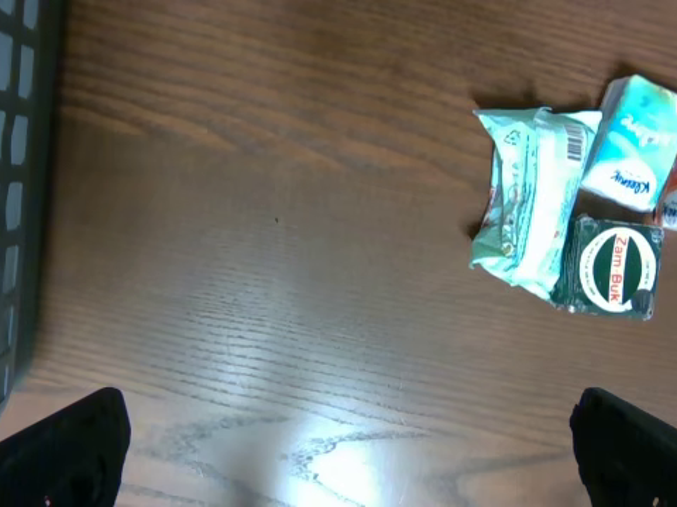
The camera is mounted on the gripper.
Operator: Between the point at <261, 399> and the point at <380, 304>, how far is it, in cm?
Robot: 10.9 centimetres
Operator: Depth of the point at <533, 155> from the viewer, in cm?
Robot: 27.5 centimetres
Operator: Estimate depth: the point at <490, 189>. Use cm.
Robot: 31.5 centimetres
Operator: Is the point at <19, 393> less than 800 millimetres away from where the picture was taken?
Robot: yes
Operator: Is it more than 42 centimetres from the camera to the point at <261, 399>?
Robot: no
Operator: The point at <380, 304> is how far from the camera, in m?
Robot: 0.324 metres
